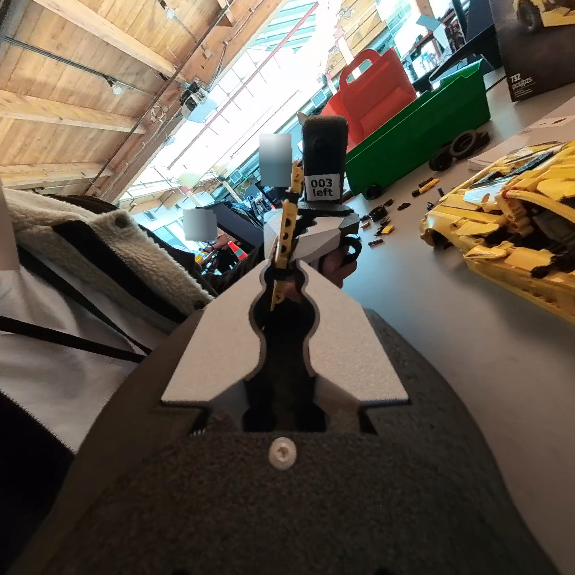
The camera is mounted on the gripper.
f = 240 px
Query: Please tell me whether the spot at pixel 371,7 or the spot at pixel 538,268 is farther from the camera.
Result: spot at pixel 371,7
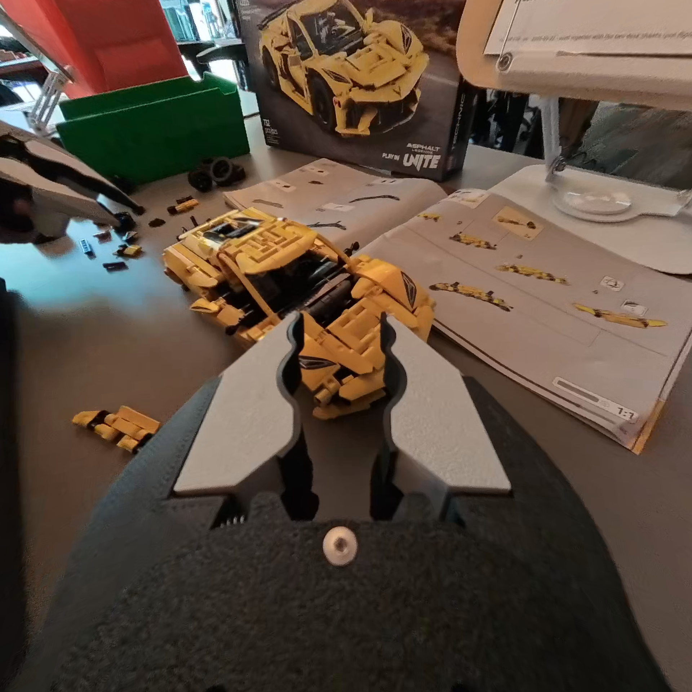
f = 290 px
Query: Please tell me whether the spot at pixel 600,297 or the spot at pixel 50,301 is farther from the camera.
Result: spot at pixel 50,301
